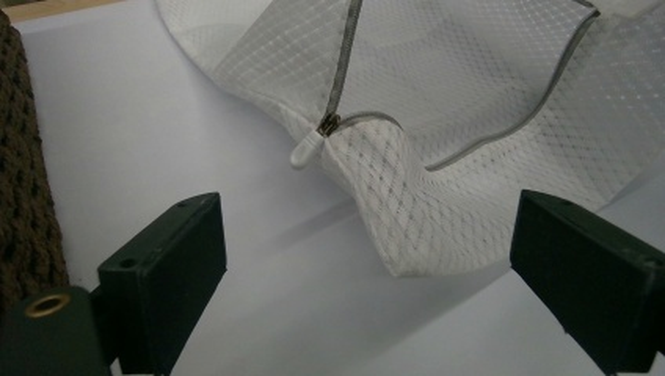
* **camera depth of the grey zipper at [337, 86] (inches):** 6
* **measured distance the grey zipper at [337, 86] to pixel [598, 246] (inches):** 5
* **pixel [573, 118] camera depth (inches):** 9
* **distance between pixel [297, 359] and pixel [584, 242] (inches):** 5
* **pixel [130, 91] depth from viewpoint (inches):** 10
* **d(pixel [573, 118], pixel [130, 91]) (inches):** 12
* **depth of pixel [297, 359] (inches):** 6
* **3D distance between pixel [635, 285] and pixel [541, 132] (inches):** 8
